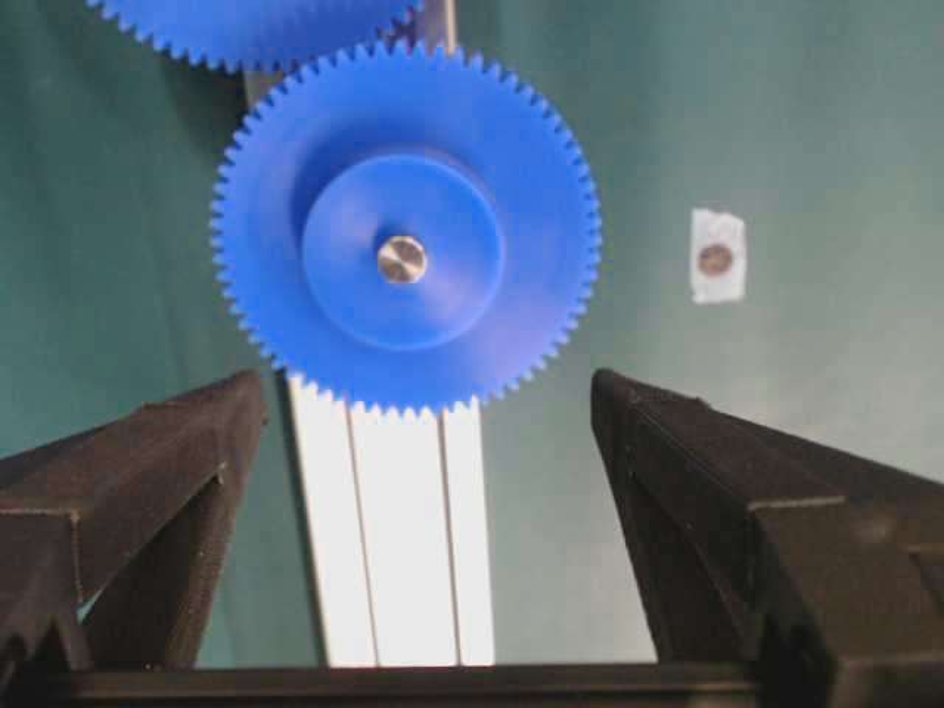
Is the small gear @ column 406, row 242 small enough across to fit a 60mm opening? No.
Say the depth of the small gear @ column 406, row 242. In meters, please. 0.231m from the camera.
